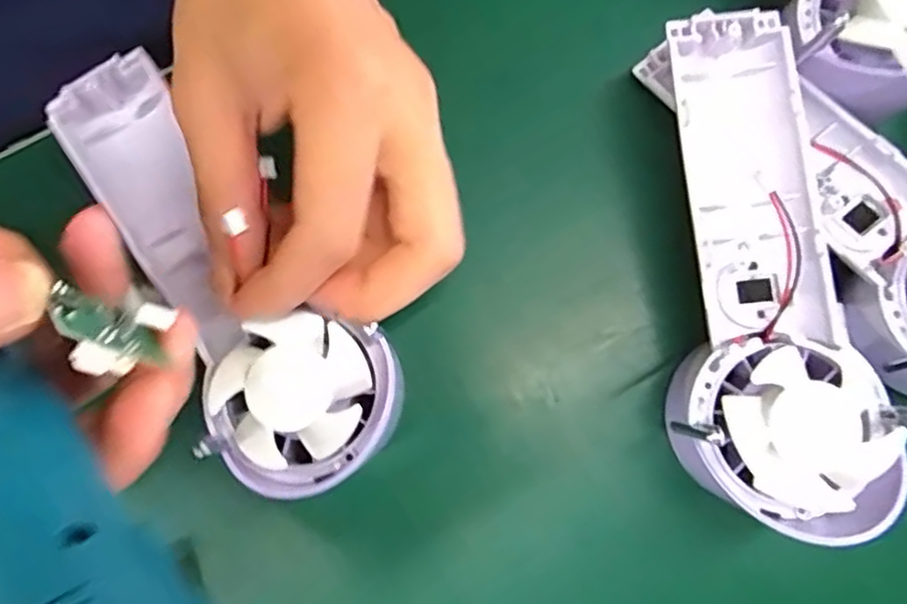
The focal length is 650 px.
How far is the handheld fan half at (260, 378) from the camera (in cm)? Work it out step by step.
Opposite edges: (52, 99), (363, 466)
Physical size ≈ 16.8 cm
Size in pixels = √((363 − 52)² + (466 − 99)²) = 481 px
Depth = focal length × physical size ÷ size in pixels = 650 × 16.8 ÷ 481 = 22.7 cm
